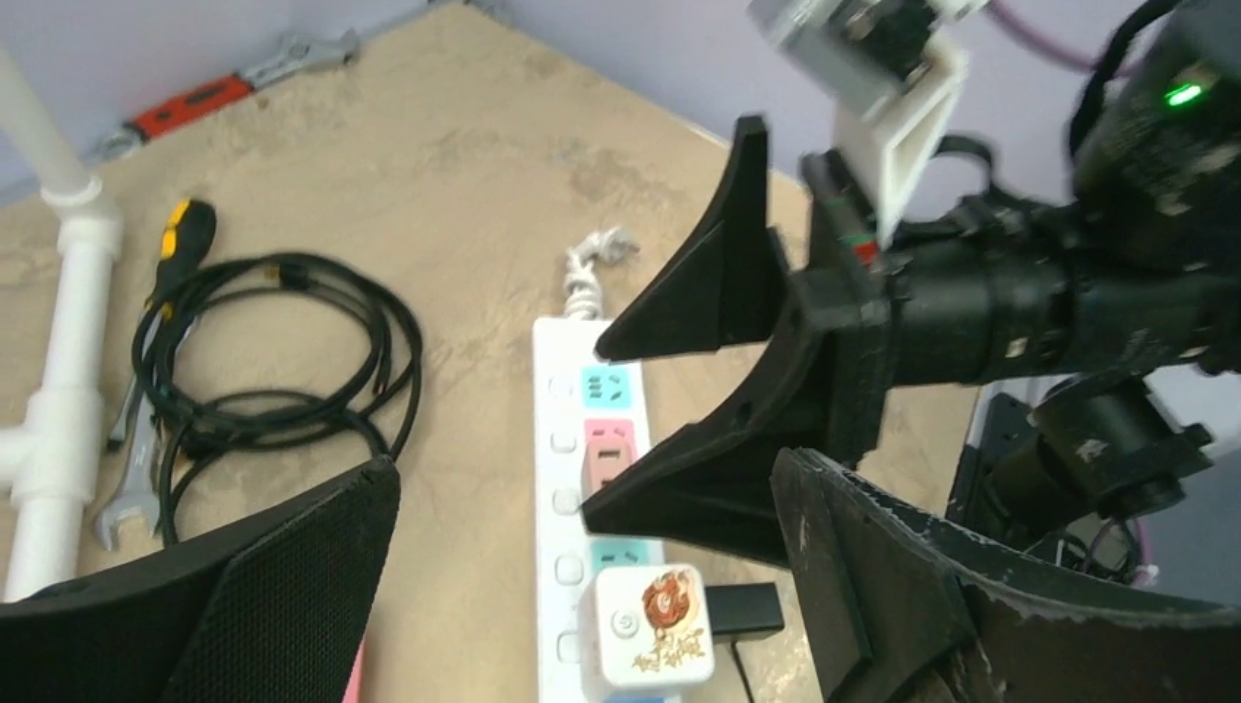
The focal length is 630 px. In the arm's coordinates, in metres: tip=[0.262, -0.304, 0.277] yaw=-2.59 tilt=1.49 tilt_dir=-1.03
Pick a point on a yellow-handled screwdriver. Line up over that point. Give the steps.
Yellow-handled screwdriver: pixel (188, 237)
Spot straight below the gripper: (533, 665)
Error right in the image ≈ -0.269 m
Error up in the image ≈ 0.264 m
Image right, in the arm's axes = (cos(yaw), sin(yaw)) = (cos(-2.59), sin(-2.59)) = (-0.852, -0.524)
Image up, in the arm's axes = (-sin(yaw), cos(yaw)) = (0.524, -0.852)
Move = error right × image right + error up × image up = -0.269 × (-0.852, -0.524) + 0.264 × (0.524, -0.852) = (0.368, -0.084) m
New position = tip + move = (0.262, -0.304) + (0.368, -0.084) = (0.630, -0.388) m
Length of the move = √(0.368² + (-0.084)²) = 0.377 m
Already lined up (within 0.02 m)? 0.377 ≥ 0.02, so no
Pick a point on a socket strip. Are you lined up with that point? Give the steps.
Socket strip: pixel (587, 391)
Spot straight below the gripper: (533, 665)
Error right in the image ≈ 0.022 m
Error up in the image ≈ 0.173 m
Image right, in the arm's axes = (cos(yaw), sin(yaw)) = (cos(-2.59), sin(-2.59)) = (-0.852, -0.524)
Image up, in the arm's axes = (-sin(yaw), cos(yaw)) = (0.524, -0.852)
Move = error right × image right + error up × image up = 0.022 × (-0.852, -0.524) + 0.173 × (0.524, -0.852) = (0.072, -0.159) m
New position = tip + move = (0.262, -0.304) + (0.072, -0.159) = (0.334, -0.463) m
Length of the move = √(0.072² + (-0.159)²) = 0.175 m
Lined up (within 0.02 m)? 0.175 ≥ 0.02, so no
